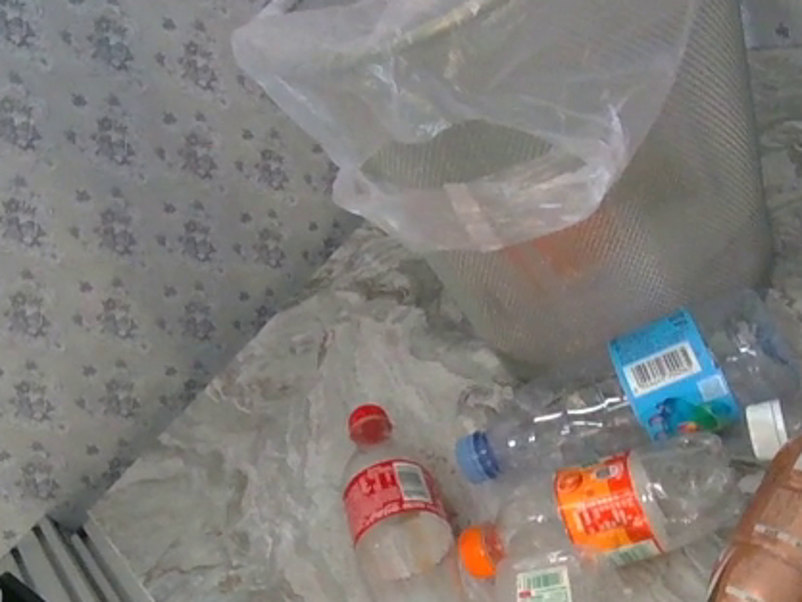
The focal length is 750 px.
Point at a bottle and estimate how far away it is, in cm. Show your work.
Pixel: (683, 374)
Edges: (464, 472), (778, 335)
Span in the image = √((778 − 464)² + (472 − 335)²) = 343 px
True span ≈ 19.5 cm
Distance from the camera = focal length × true span ÷ span in the image = 750 × 19.5 ÷ 343 = 42.6 cm
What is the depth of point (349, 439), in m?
0.61
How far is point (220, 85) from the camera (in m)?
0.76
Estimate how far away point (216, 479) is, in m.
0.66
